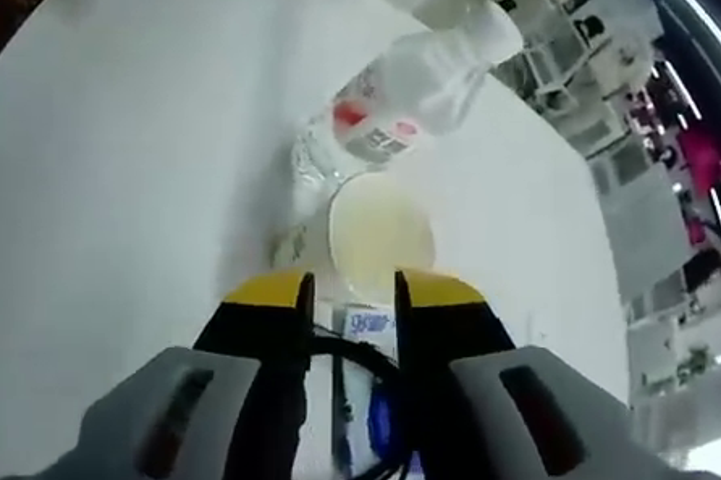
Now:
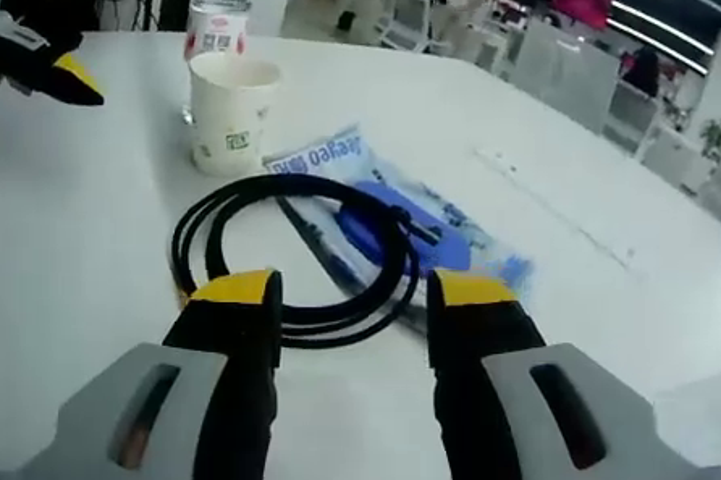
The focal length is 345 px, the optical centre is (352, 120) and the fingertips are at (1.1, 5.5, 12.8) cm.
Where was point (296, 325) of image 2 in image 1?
out of view
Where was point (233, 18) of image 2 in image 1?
[424, 134]
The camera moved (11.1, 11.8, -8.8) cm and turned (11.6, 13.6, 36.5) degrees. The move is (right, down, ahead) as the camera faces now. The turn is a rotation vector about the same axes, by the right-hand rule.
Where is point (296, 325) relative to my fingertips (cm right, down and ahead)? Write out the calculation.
Same point in image 1: out of view, so can't triangulate
Depth by eye ≈ 15.5 cm
Right of the camera ≈ -2.9 cm
Down from the camera ≈ 10.7 cm
From the fingertips = (right, down, depth) - fingertips = (-2.9, 10.7, 15.5) - (1.1, 5.5, 12.8) = (-4.0, 5.2, 2.7) cm
Is that point where the fingertips would close? no
